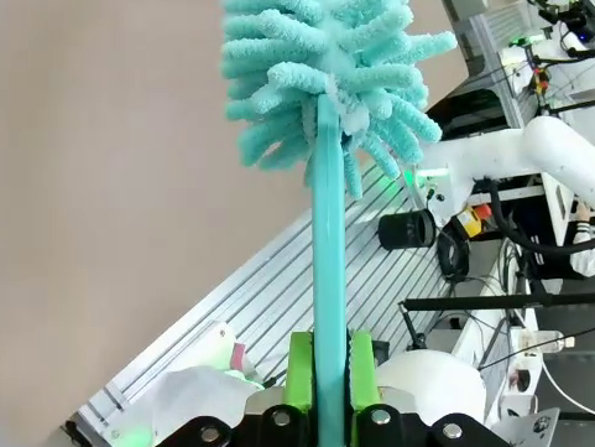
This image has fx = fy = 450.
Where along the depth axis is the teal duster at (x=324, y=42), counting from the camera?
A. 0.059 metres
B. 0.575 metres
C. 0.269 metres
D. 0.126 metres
D
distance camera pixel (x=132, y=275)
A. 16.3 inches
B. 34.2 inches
A
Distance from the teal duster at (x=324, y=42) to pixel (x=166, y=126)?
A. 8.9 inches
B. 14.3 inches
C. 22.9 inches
B
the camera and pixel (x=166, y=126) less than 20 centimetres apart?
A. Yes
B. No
B
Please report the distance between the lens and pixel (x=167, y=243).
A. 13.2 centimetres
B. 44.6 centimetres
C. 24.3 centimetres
B
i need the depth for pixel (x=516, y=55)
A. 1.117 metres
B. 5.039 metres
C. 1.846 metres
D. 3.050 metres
C
